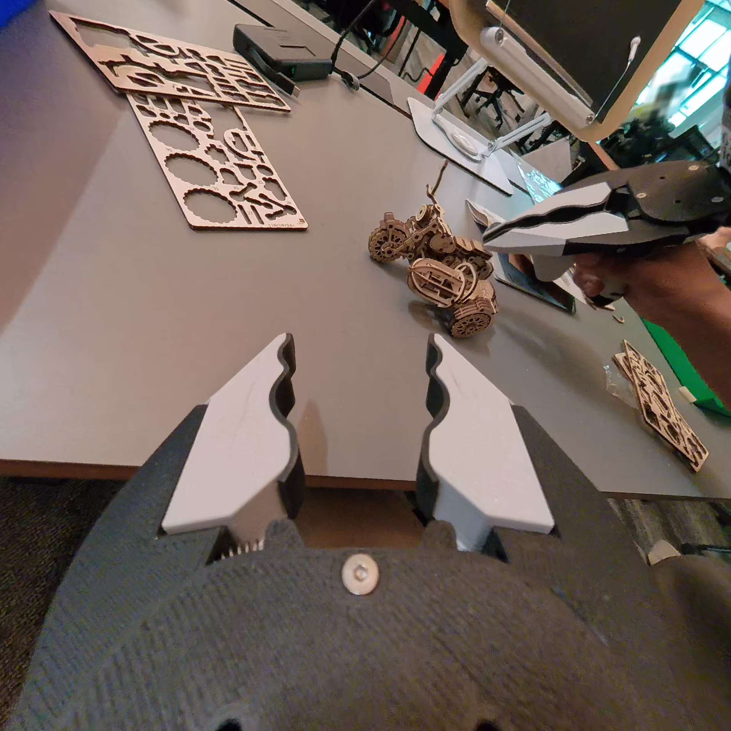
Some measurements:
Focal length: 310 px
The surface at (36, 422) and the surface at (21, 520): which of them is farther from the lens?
the surface at (21, 520)
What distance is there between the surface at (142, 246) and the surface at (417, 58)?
458.4 cm
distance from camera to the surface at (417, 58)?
332.9 cm
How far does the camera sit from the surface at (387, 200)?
34.6 cm
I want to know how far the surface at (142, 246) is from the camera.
18.0 cm
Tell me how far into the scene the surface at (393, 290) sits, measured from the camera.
27.4 cm
